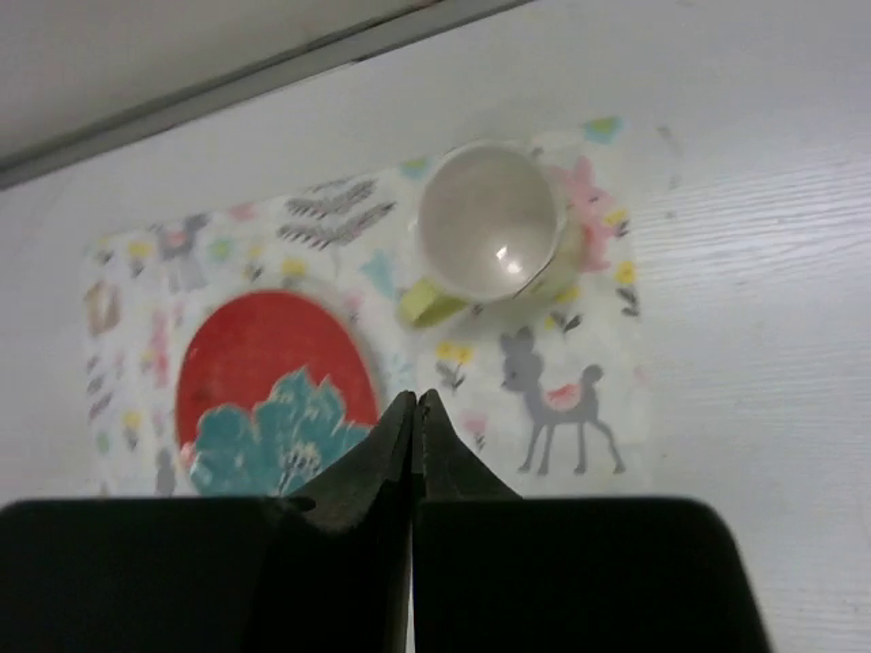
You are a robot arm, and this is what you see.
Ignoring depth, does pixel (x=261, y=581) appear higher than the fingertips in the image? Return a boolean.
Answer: False
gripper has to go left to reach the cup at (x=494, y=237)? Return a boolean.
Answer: False
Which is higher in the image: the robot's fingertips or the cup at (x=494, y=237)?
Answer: The cup at (x=494, y=237)
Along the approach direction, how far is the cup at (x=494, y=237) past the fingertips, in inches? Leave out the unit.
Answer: 6.0
